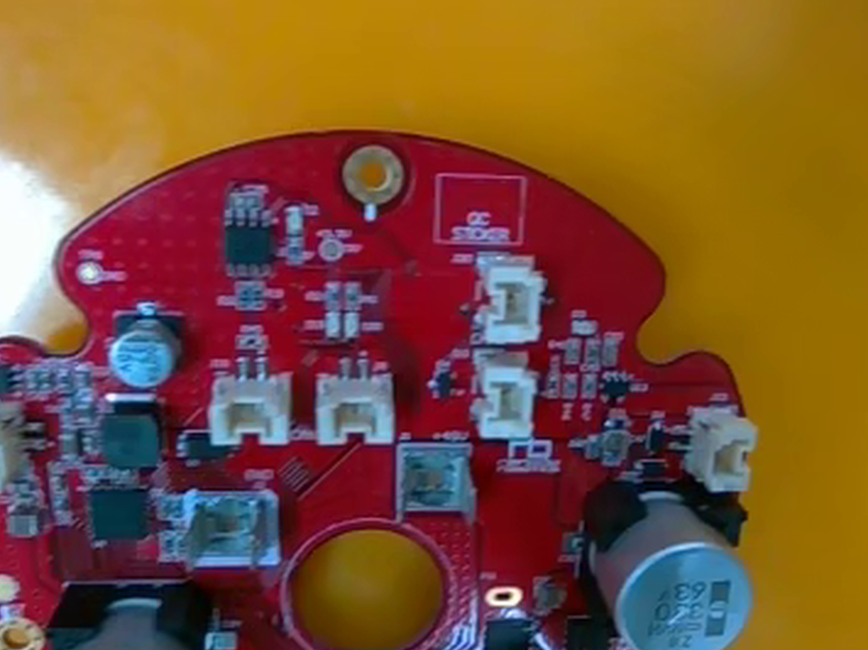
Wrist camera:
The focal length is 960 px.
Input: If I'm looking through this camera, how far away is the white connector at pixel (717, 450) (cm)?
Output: 11.0 centimeters.
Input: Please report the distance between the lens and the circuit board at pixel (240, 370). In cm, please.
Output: 10.5 centimeters.
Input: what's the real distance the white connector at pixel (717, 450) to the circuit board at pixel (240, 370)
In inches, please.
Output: 2.1 inches.
